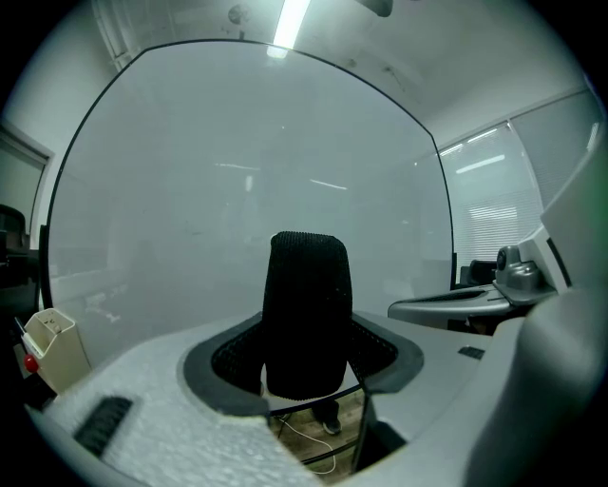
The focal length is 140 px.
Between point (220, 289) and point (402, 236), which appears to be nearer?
point (220, 289)

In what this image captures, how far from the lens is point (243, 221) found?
167 millimetres

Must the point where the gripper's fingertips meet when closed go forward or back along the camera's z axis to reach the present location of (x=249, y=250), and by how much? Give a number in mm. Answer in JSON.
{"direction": "forward", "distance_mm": 58}

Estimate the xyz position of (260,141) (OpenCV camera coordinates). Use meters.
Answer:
(-0.063, -0.146, 0.177)

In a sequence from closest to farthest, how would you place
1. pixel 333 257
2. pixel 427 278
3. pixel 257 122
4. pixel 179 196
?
1. pixel 333 257
2. pixel 179 196
3. pixel 257 122
4. pixel 427 278

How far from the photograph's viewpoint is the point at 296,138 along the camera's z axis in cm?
19.7

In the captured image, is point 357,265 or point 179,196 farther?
point 357,265

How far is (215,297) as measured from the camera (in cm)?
15.0

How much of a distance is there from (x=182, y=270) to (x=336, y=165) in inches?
10.58

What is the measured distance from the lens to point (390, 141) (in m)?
0.295

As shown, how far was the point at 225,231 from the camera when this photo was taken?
15.9 cm

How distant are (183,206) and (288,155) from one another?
0.157m

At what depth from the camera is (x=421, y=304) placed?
97 mm

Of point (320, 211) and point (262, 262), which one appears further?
point (320, 211)

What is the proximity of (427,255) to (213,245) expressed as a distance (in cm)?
48.4

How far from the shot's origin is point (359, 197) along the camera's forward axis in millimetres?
235

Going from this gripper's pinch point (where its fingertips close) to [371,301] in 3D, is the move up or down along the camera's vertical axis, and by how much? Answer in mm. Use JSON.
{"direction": "down", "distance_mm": 53}

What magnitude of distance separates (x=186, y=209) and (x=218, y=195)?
0.042 metres

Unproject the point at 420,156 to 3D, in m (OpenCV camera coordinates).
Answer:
(0.384, -0.288, 0.357)

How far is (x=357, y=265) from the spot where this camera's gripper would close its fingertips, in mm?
141

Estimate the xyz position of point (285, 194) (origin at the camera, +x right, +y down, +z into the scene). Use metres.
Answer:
(-0.026, -0.065, 0.187)

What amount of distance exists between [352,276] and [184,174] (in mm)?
281

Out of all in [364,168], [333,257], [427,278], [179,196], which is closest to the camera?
[333,257]

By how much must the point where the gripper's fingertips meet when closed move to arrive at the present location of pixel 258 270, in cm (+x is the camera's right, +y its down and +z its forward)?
(-6.5, -1.9, 6.1)

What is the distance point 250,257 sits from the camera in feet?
0.551

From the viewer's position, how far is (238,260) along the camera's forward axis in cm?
16.3

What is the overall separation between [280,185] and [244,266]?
0.115 metres
